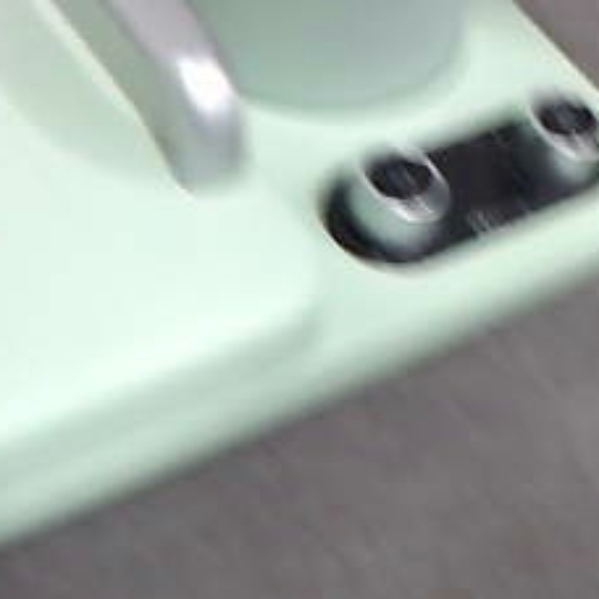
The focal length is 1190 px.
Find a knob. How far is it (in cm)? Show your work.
Location: (400, 198)
Endpoints: (368, 161), (431, 245)
Apparent size = √((431 − 368)² + (245 − 161)²) = 105 px
True size ≈ 3.8 cm
Distance = focal length × true size ÷ apparent size = 1190 × 3.8 ÷ 105 = 43.1 cm
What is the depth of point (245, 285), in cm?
36.9
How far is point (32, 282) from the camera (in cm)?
34.7
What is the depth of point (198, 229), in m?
0.37
